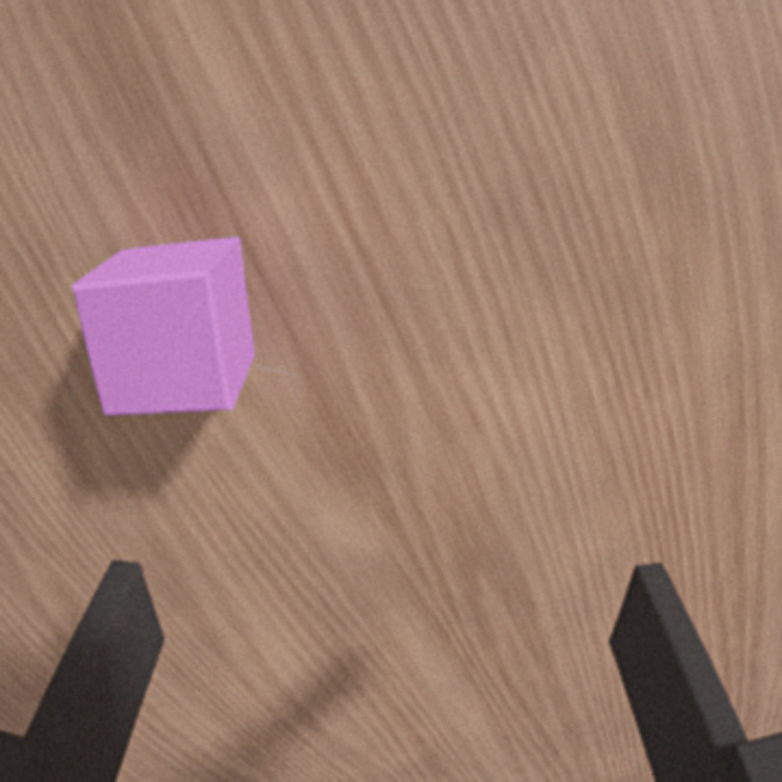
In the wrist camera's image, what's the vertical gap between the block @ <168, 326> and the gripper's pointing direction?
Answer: Looks like 4.5 cm up.
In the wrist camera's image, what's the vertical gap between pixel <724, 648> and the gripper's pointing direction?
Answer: Looks like 8.6 cm down.
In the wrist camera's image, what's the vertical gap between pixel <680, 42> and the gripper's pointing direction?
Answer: Looks like 9.7 cm up.
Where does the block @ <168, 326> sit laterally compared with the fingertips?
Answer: Just about 3.6 cm left.
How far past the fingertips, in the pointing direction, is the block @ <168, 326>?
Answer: I'd say 1.6 cm.
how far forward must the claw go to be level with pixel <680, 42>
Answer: About 4.3 cm along the axis.
